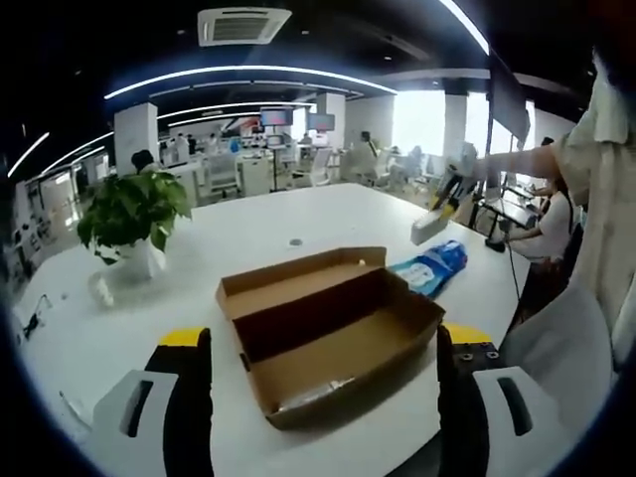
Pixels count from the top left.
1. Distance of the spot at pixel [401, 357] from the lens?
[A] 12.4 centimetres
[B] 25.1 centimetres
B
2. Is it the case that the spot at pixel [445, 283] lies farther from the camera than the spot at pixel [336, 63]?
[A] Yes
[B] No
B
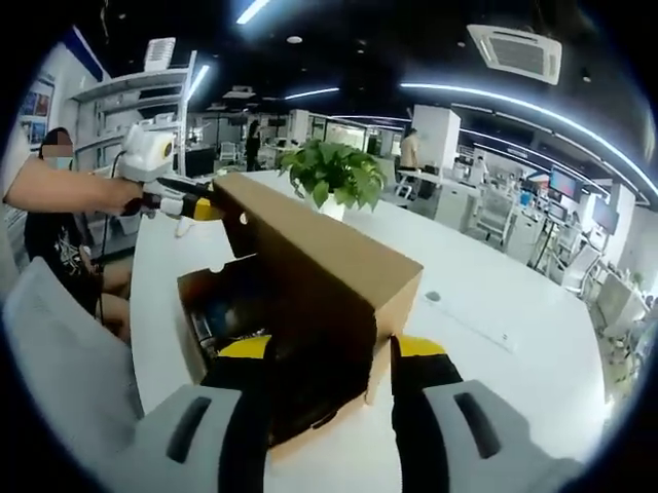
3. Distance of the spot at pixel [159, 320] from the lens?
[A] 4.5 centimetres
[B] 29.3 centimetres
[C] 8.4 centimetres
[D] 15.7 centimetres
B
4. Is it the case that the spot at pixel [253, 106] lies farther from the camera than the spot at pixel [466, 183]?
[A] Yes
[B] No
A
